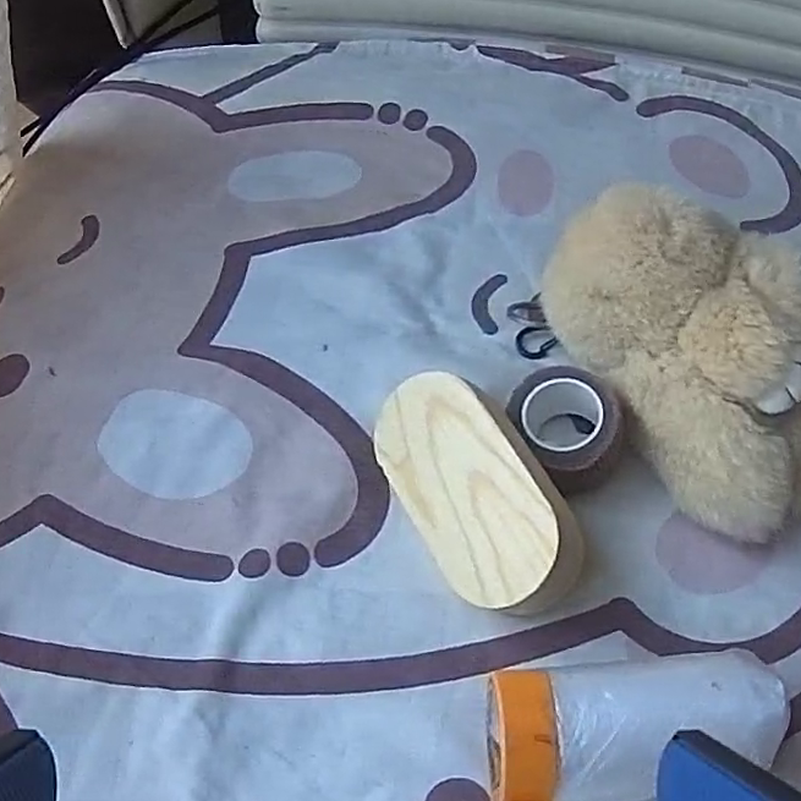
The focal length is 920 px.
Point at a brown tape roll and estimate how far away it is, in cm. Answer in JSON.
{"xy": [565, 418], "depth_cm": 33.0}
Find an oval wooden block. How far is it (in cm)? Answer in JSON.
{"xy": [473, 510], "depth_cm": 29.8}
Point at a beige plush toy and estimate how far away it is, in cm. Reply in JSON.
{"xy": [727, 356], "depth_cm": 29.0}
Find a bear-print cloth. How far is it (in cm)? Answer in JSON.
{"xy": [164, 613], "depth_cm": 31.7}
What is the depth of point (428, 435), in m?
0.314
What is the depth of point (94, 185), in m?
0.436
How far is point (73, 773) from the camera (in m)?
0.290
